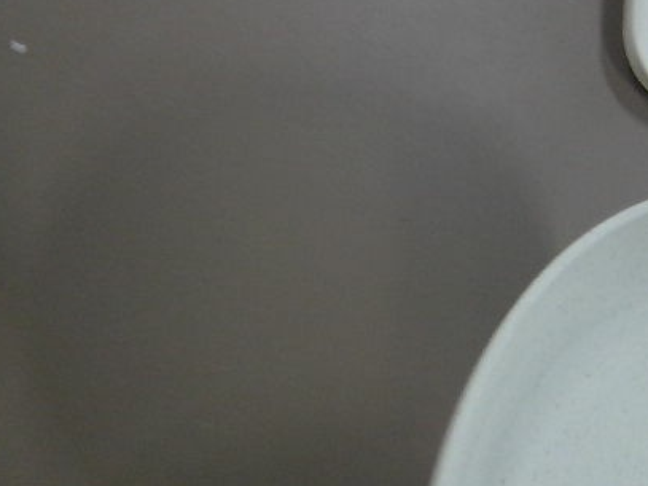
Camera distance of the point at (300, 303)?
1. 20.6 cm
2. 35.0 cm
1.
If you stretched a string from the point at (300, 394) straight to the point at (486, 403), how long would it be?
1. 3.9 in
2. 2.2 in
2.
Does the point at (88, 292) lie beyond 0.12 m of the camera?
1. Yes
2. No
1.
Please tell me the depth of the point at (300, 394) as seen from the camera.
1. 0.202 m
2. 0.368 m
1.
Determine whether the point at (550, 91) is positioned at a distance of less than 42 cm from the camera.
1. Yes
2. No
1.
